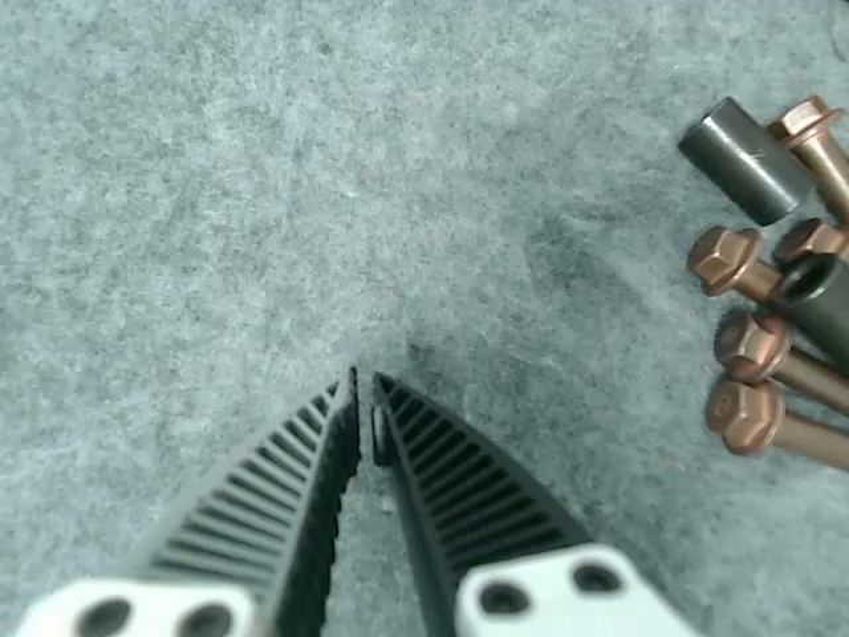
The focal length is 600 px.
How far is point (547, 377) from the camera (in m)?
0.172
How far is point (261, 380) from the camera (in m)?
0.166
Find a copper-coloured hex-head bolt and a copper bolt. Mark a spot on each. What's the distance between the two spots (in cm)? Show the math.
Copper-coloured hex-head bolt: at (809, 116), depth ≈ 16.7 cm
Copper bolt: at (726, 262), depth ≈ 16.3 cm
Difference in the image plane ≈ 4.8 cm
Depth difference = 16.7 - 16.3 = 0.4 cm
Straight-line distance = sqrt(difference in the image plane^2 + depth difference^2) = sqrt(4.8^2 + 0.4^2) = 4.8 cm
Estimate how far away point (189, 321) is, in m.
0.163
